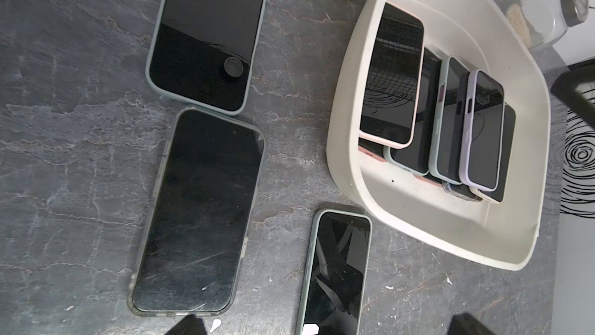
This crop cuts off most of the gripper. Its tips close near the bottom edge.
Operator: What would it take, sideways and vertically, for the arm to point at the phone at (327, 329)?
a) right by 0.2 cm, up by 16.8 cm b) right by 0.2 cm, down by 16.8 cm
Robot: b) right by 0.2 cm, down by 16.8 cm
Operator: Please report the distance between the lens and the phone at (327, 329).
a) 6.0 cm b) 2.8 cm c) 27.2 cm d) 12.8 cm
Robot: c) 27.2 cm
